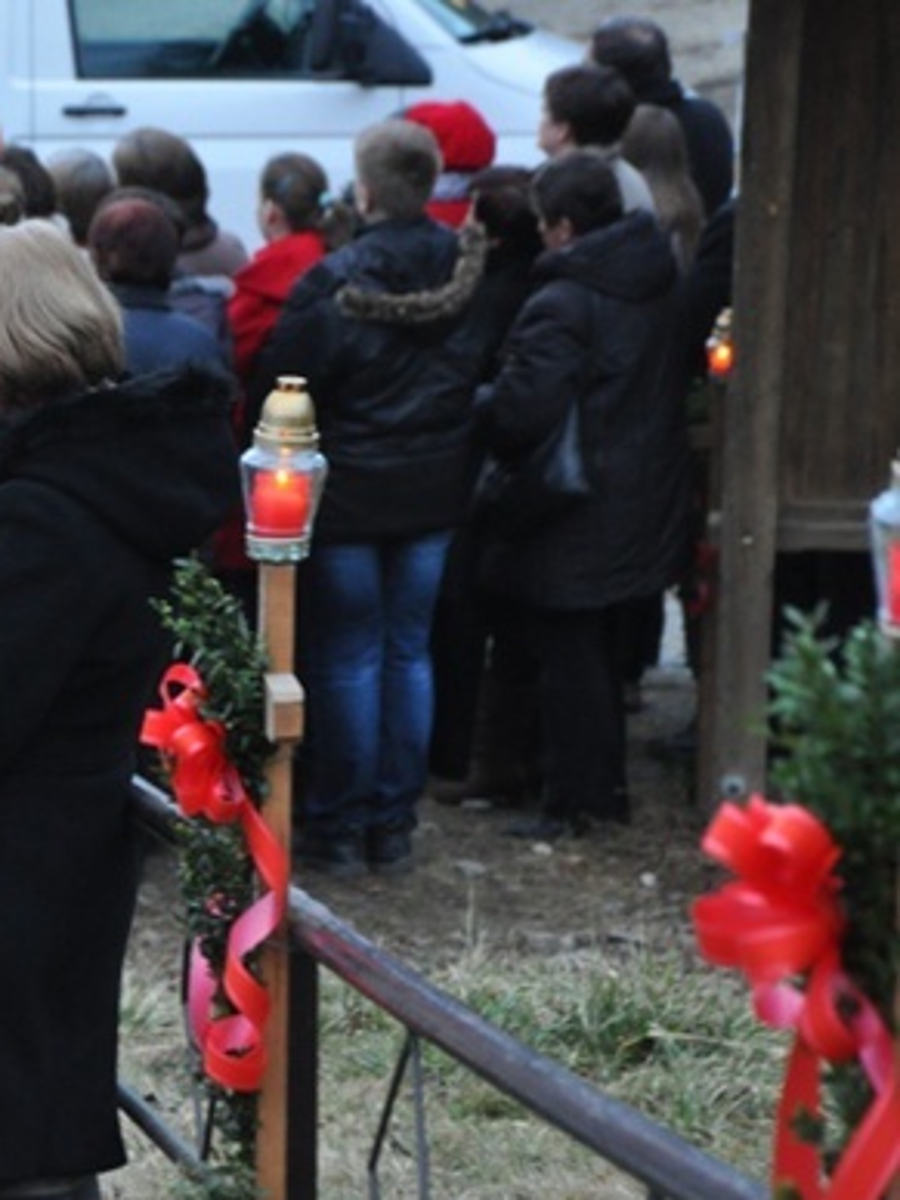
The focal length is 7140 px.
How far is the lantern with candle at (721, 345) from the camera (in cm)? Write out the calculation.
Edges: (721, 310), (723, 381)
Physical span: about 20.0 cm
Span in the image = sqrt((723 - 721)^2 + (381 - 310)^2) = 71 px
Distance = focal length * physical span / span in the image = 7140 * 20.0 / 71 = 2011.3 cm
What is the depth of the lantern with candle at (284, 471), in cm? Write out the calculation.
Edges: (283, 376), (283, 565)
Physical span: about 21.1 cm
Span in the image = 565 - 376 = 189 px
Distance = focal length * physical span / span in the image = 7140 * 21.1 / 189 = 797.1 cm
